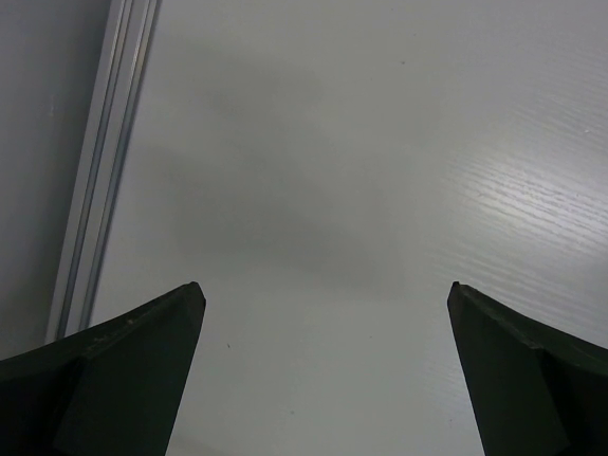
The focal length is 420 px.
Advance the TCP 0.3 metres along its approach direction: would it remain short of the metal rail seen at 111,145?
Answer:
No.
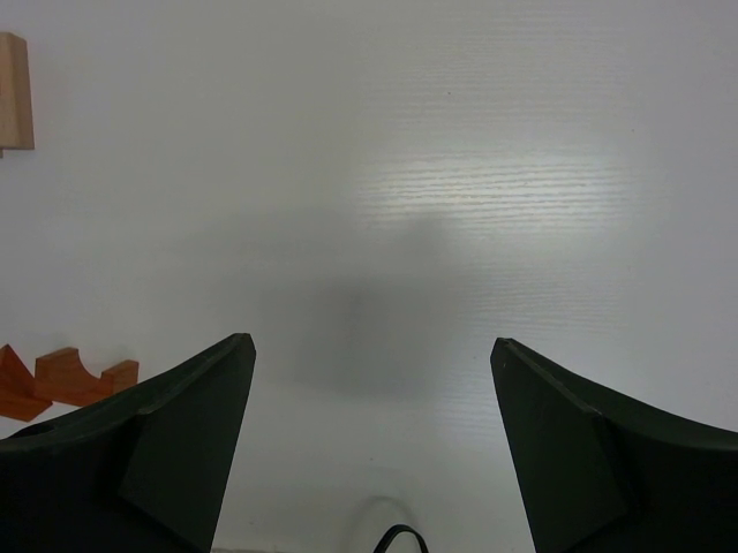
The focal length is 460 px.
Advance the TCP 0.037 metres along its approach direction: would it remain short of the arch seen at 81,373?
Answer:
Yes.
